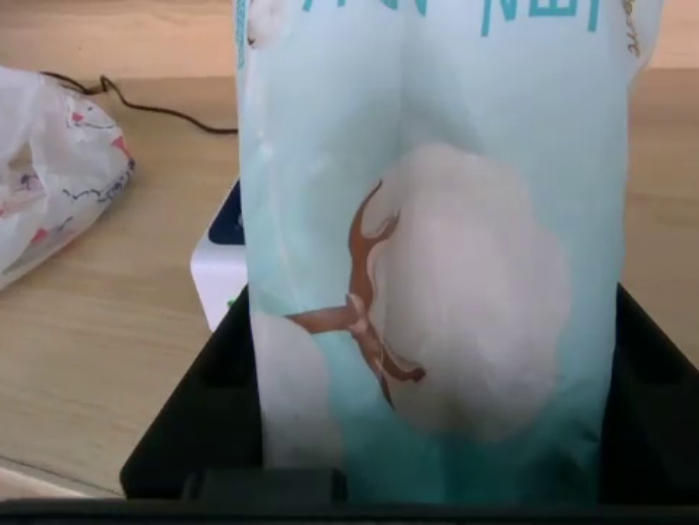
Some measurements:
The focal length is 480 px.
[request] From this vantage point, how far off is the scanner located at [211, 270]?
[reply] 23.4 cm
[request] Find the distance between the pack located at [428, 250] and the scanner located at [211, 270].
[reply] 17.6 cm
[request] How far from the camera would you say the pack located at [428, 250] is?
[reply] 7.7 cm
